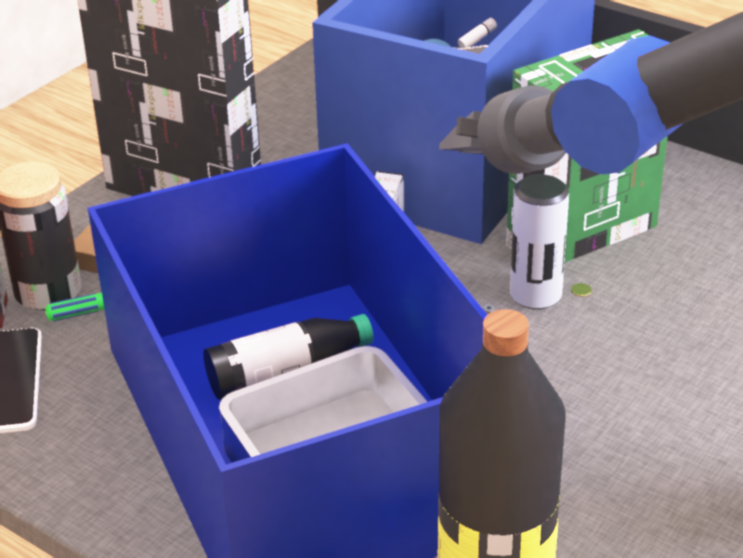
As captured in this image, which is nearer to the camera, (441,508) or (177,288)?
(441,508)

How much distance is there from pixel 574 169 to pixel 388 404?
31.8cm

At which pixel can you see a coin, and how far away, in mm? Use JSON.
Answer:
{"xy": [581, 289], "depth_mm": 1513}

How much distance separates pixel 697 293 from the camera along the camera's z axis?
1507 millimetres

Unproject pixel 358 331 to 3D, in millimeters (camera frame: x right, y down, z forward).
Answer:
(-12, 50, 1410)

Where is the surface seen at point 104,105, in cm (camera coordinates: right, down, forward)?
(-29.3, -19.0, 161.3)

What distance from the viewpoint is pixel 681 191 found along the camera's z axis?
1658 mm

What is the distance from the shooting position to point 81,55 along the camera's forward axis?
3.49 meters

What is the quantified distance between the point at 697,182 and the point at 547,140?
0.58 meters

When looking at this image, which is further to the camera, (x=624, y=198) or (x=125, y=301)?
(x=624, y=198)

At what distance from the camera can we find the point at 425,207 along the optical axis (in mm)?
1594

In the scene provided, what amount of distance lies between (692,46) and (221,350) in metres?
0.55

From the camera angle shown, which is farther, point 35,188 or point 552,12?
point 552,12

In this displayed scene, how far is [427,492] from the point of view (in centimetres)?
117.7

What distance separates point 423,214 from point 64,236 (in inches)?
15.25

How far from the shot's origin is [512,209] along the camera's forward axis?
1.54 meters

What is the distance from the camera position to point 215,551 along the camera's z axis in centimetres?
118.3

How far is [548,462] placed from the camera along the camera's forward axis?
3.310ft

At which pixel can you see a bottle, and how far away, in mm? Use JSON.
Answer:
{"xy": [281, 351], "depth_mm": 1374}
